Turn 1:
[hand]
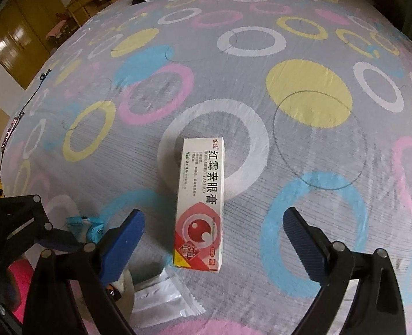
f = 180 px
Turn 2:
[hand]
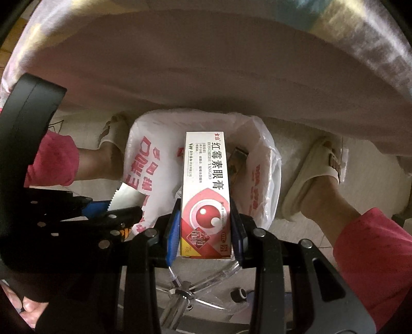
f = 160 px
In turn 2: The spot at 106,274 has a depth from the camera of 4.4 centimetres.
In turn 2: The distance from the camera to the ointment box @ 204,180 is 11.0 centimetres.
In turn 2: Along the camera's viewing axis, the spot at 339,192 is 25.9 centimetres out.
